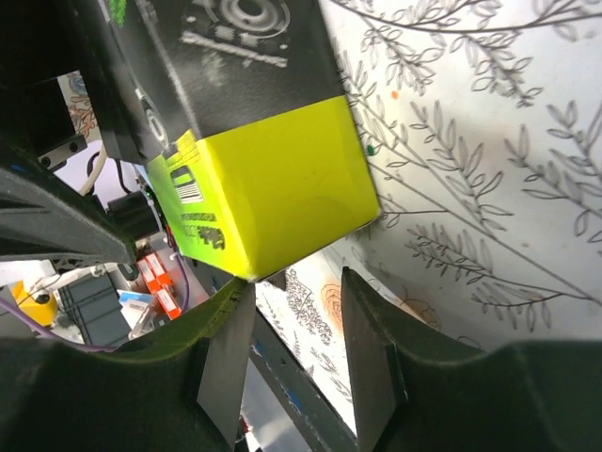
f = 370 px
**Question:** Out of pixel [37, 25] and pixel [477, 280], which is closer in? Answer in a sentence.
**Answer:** Pixel [477, 280] is closer.

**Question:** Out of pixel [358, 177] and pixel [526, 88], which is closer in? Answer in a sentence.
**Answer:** Pixel [526, 88] is closer.

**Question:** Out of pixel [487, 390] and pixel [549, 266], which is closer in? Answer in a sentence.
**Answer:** Pixel [487, 390] is closer.

